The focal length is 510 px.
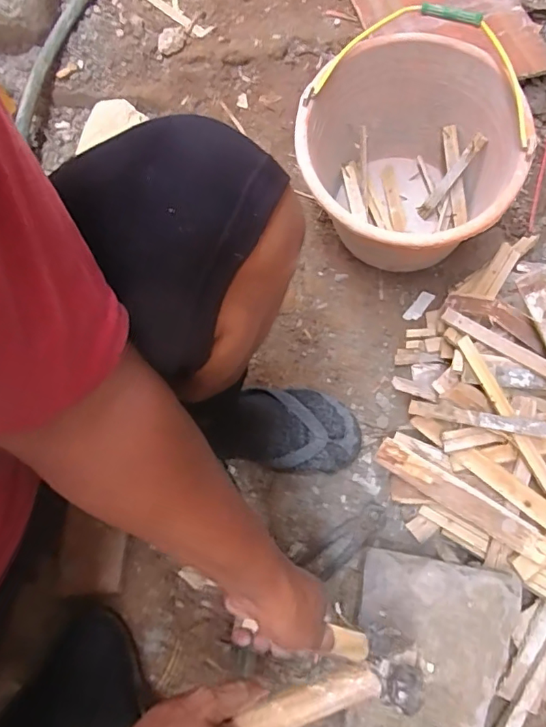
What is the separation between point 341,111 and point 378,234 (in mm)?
275

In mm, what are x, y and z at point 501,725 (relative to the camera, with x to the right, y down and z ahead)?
(254, 381, 603)

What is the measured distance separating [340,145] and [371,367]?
1.131 feet

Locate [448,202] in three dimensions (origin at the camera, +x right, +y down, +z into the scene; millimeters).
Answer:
(276, -253, 733)

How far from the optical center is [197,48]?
906 millimetres

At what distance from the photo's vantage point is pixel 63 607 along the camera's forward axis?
71.7 cm

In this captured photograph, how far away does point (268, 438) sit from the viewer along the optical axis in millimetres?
671

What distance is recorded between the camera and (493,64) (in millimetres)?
581

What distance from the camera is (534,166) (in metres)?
0.814

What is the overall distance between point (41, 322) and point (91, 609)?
0.562 m

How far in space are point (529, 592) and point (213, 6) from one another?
1.140m

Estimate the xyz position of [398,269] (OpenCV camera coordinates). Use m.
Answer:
(0.200, -0.151, 0.767)

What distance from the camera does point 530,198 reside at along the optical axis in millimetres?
783

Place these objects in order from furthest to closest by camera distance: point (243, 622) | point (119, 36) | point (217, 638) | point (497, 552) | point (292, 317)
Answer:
point (119, 36) → point (292, 317) → point (217, 638) → point (497, 552) → point (243, 622)

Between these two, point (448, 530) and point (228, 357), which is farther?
point (448, 530)

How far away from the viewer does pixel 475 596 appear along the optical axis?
0.556m

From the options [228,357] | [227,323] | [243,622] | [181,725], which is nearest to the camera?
[227,323]

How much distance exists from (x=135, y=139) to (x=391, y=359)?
1.643ft

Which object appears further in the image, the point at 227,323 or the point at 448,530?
the point at 448,530

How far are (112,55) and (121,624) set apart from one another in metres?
0.903

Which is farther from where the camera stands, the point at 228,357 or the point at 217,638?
the point at 217,638

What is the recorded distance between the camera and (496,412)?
1.900ft

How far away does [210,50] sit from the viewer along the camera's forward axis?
2.967ft
